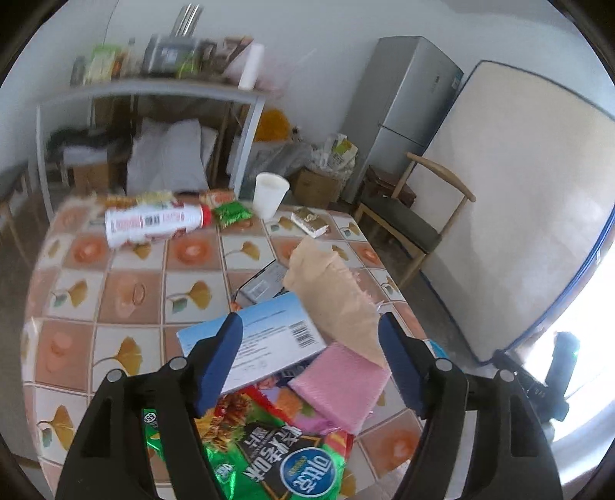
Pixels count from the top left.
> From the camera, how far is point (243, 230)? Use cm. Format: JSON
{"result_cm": 45.2}
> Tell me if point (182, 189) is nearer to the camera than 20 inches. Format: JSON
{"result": false}
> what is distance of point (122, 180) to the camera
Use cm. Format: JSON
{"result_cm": 93.1}
